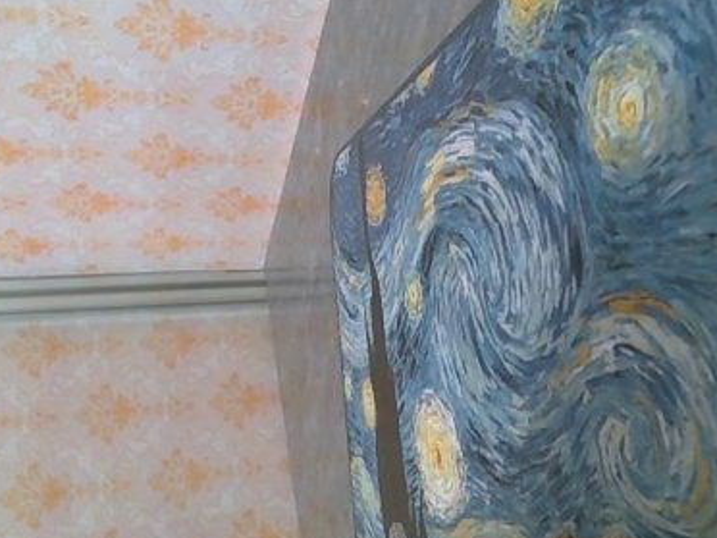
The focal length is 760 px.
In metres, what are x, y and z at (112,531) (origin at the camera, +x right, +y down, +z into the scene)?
(-0.223, 0.240, 0.706)

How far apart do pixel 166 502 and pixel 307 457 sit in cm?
19.0

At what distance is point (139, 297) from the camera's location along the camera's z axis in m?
0.79

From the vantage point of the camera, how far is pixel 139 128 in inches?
23.46

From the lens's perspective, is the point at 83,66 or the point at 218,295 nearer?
the point at 83,66

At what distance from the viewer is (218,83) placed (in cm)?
56.1

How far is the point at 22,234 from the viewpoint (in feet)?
2.31

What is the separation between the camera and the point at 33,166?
0.62m

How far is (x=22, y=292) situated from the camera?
0.77m

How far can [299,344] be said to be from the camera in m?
0.62

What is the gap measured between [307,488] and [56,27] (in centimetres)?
38.2

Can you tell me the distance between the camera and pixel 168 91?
1.843 ft

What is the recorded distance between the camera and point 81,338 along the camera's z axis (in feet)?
2.57

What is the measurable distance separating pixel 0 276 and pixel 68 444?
0.571ft

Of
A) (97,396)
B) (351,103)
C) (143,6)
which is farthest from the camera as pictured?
(97,396)

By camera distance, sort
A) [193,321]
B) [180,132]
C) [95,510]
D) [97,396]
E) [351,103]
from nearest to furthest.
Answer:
[351,103], [180,132], [95,510], [97,396], [193,321]

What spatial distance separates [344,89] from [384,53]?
0.259 ft

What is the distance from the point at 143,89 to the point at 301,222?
0.478 feet

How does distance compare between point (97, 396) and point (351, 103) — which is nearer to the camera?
point (351, 103)

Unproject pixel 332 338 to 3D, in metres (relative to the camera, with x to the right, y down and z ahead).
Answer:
(-0.016, 0.047, 0.513)

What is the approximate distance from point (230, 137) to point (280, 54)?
10.1cm

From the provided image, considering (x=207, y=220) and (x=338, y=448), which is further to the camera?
(x=207, y=220)

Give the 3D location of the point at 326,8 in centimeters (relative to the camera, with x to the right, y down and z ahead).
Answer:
(-2.0, -17.1, 50.7)
